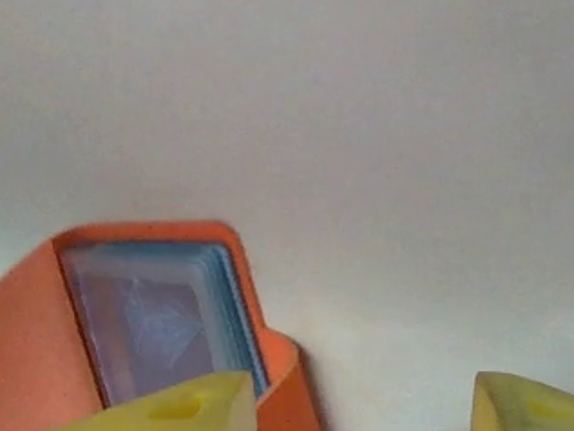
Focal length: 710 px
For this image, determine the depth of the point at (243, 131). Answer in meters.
0.169 meters
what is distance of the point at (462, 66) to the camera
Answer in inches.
4.9 inches
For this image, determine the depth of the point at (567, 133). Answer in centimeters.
11.6 centimeters
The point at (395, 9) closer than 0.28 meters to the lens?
Yes
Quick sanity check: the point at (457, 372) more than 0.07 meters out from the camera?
Yes
